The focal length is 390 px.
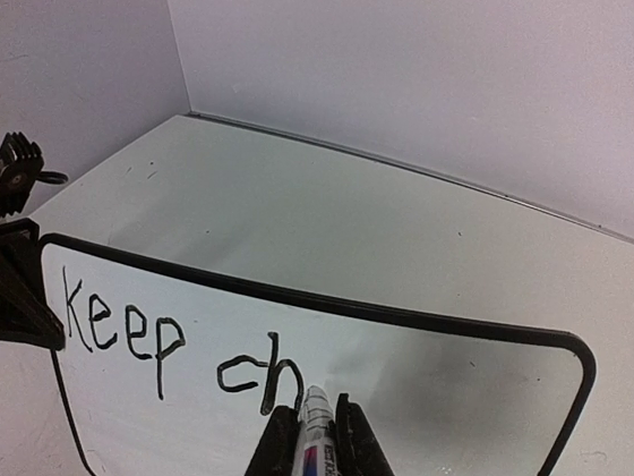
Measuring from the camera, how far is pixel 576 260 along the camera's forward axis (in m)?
0.41

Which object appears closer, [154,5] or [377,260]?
[377,260]

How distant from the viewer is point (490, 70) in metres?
0.44

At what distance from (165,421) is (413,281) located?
296 mm

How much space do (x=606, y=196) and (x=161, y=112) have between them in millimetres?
837

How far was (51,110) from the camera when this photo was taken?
0.56 meters

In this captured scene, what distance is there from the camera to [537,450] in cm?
13.7

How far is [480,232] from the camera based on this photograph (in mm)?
460

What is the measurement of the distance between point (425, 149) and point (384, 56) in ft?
0.51

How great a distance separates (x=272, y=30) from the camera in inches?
23.20

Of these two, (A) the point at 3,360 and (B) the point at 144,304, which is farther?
(A) the point at 3,360

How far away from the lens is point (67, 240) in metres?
0.19

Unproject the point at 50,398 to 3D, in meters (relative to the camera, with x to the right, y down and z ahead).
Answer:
(-0.278, 0.170, 0.320)

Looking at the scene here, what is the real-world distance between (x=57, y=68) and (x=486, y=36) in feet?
2.23

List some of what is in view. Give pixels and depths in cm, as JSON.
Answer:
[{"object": "marker", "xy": [314, 434], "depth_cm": 8.0}]

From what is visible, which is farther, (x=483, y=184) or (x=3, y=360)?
(x=483, y=184)

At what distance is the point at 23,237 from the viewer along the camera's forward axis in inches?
8.91

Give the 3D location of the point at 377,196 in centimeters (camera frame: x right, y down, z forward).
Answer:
(8.3, -5.6, 52.9)
